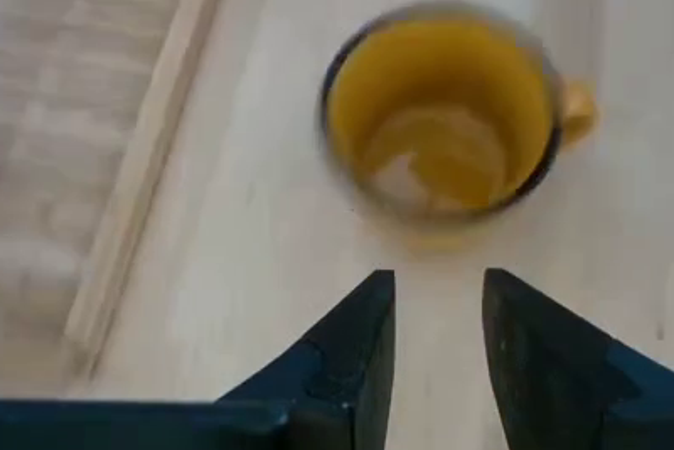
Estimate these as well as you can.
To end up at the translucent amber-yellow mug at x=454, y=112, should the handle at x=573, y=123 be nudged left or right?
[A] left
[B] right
[A]
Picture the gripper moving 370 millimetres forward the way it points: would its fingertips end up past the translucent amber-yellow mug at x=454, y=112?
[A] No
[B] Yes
[B]
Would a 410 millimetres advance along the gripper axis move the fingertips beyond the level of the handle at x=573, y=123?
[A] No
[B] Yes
[B]
